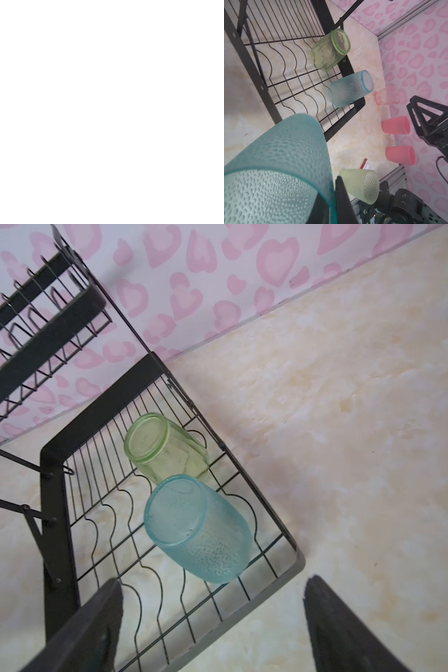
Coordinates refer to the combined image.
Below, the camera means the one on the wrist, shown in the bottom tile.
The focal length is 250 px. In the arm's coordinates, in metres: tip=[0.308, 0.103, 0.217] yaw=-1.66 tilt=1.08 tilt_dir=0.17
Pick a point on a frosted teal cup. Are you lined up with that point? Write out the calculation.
Frosted teal cup: pixel (198, 531)
Where the gripper would land if lowered straight down: (301, 608)
Error right in the picture ≈ -0.046 m
Error up in the picture ≈ 0.045 m
Picture right, in the arm's axes = (cos(yaw), sin(yaw)) = (cos(-1.66), sin(-1.66)) = (-0.089, -0.996)
Picture up, in the arm's axes = (-sin(yaw), cos(yaw)) = (0.996, -0.089)
Move = error right * picture right + error up * picture up = -0.046 * (-0.089, -0.996) + 0.045 * (0.996, -0.089) = (0.049, 0.042) m
Goal = tip + move = (0.308, 0.103) + (0.049, 0.042) = (0.357, 0.145) m
Distance to move = sqrt(0.049^2 + 0.042^2) = 0.065 m
Lined up (within 0.02 m)? 0.065 >= 0.02, so no
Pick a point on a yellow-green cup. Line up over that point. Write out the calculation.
Yellow-green cup: pixel (164, 449)
Where the gripper would land if lowered straight down: (301, 608)
Error right in the picture ≈ -0.106 m
Error up in the picture ≈ 0.142 m
Picture right, in the arm's axes = (cos(yaw), sin(yaw)) = (cos(-1.66), sin(-1.66)) = (-0.089, -0.996)
Picture up, in the arm's axes = (-sin(yaw), cos(yaw)) = (0.996, -0.089)
Move = error right * picture right + error up * picture up = -0.106 * (-0.089, -0.996) + 0.142 * (0.996, -0.089) = (0.151, 0.093) m
Goal = tip + move = (0.308, 0.103) + (0.151, 0.093) = (0.459, 0.196) m
Distance to move = sqrt(0.151^2 + 0.093^2) = 0.177 m
Lined up before the move (within 0.02 m)? 0.177 >= 0.02, so no
